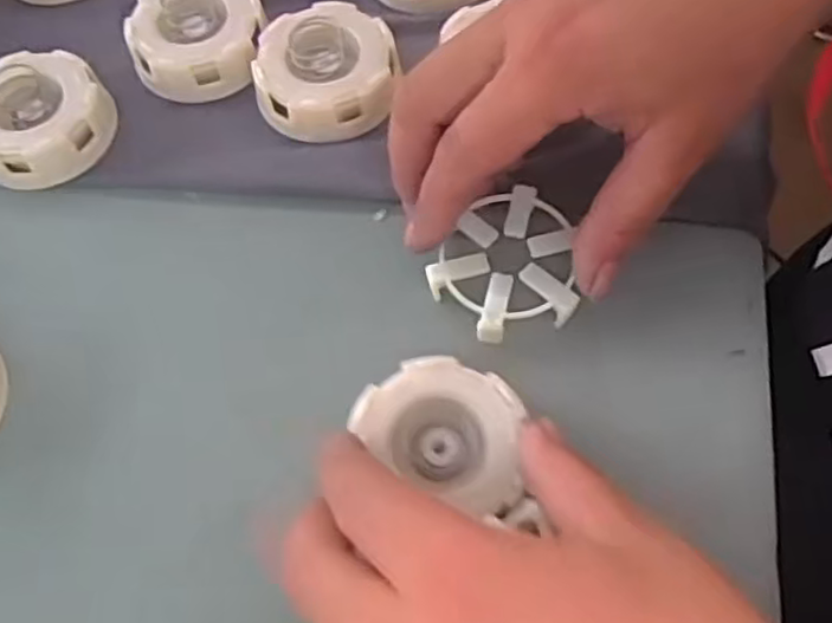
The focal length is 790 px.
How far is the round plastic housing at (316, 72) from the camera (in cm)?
33.8
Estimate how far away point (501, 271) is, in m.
0.291
